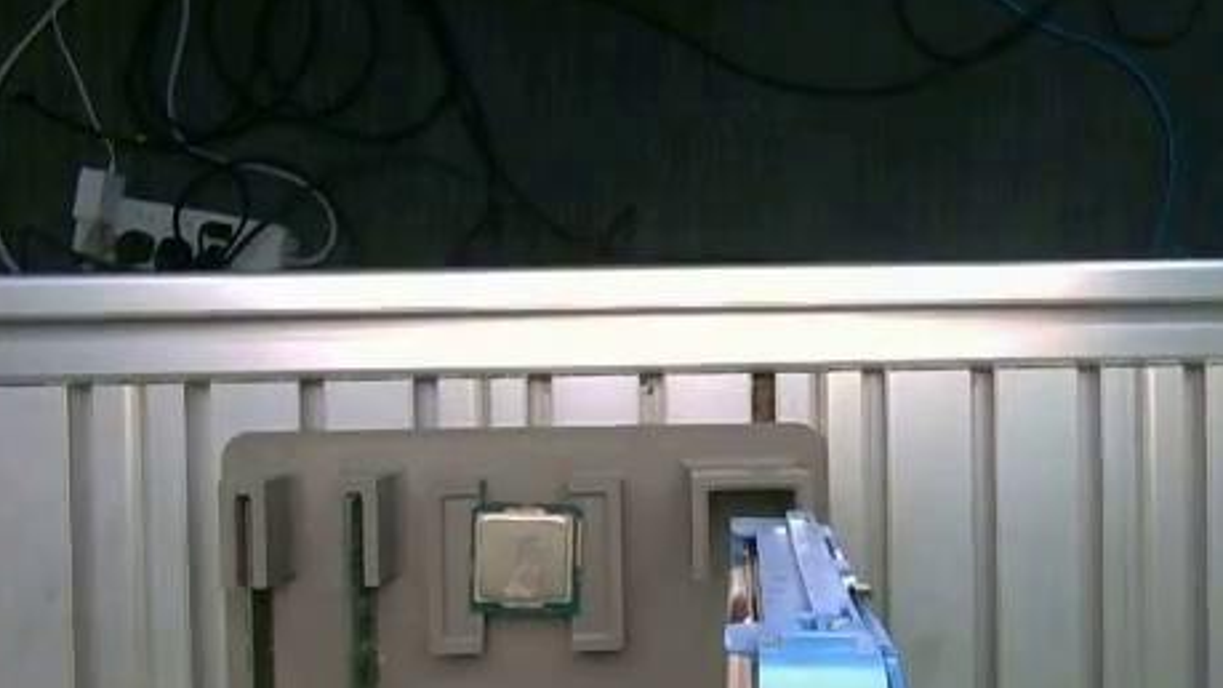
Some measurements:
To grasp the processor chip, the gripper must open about 35mm.
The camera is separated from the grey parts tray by 356mm.
